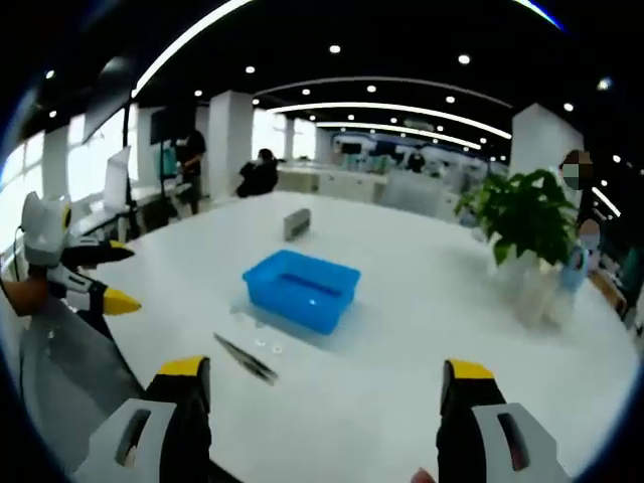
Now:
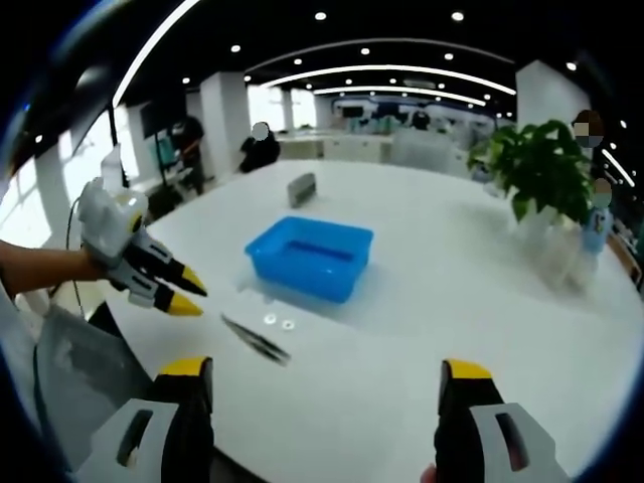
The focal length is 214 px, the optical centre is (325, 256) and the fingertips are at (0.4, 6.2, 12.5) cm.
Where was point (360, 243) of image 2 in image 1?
[348, 281]
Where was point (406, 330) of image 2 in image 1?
[385, 362]
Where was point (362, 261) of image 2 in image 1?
[349, 297]
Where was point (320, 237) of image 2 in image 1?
[311, 273]
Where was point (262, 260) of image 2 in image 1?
[256, 287]
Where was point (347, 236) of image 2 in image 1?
[336, 275]
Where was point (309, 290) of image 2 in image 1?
[298, 319]
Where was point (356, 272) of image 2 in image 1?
[342, 307]
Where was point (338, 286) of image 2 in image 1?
[325, 319]
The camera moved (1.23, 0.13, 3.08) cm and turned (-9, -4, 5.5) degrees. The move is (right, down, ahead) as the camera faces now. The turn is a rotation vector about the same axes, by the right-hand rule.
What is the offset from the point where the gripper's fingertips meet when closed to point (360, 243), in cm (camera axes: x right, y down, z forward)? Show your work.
In image 1: (348, 281)
Lens distortion: small
With the camera's turn undone = (348, 281) rotated by (9, 4, -5.5) degrees = (364, 244)
Shift in x = 364 - 360 = 4 px, too small to triangulate
Estimated depth: about 34.5 cm
Right of the camera: about 5.8 cm
Down from the camera: about -2.2 cm
From the fingertips = (right, down, depth) - fingertips = (5.8, -2.2, 34.5) - (0.4, 6.2, 12.5) = (5.4, -8.4, 22.0) cm
Would closing now pinch that exact spot? no
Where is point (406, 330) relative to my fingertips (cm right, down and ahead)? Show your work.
In image 1: (385, 362)
Lens distortion: too large to triangulate
Estimated depth: about 24.0 cm
Right of the camera: about 10.0 cm
Down from the camera: about 9.2 cm
From the fingertips = (right, down, depth) - fingertips = (10.0, 9.2, 24.0) - (0.4, 6.2, 12.5) = (9.6, 3.0, 11.5) cm
Would closing now pinch that exact spot? no
